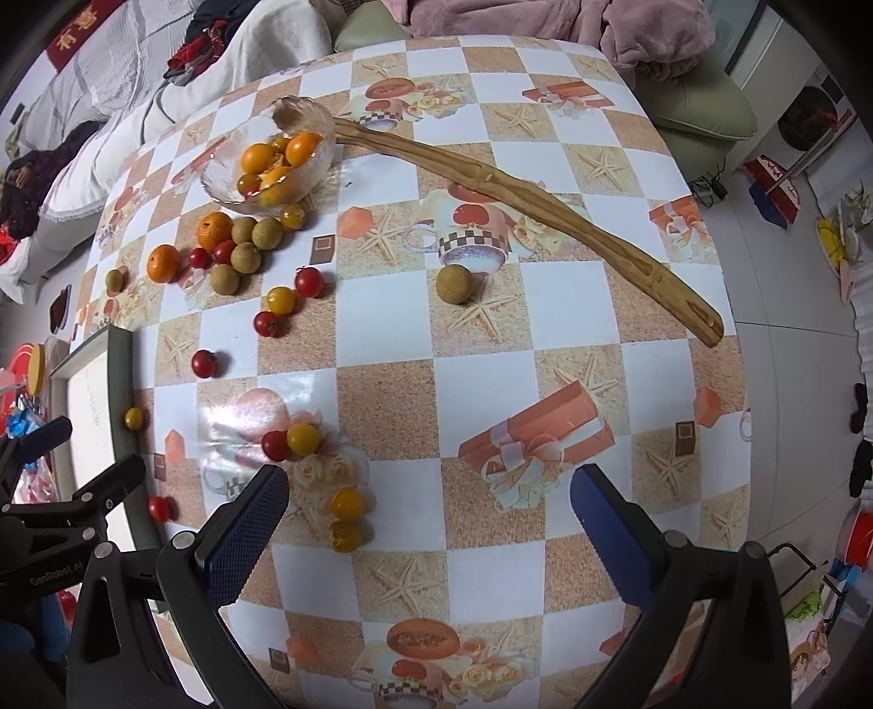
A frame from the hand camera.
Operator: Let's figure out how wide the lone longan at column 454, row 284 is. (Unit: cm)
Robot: 2.6cm
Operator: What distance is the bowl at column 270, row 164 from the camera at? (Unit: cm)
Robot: 23.4cm
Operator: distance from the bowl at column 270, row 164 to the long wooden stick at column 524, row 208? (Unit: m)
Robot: 0.222m
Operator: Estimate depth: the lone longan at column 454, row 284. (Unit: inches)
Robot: 8.1in
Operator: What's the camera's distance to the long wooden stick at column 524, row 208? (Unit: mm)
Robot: 219mm
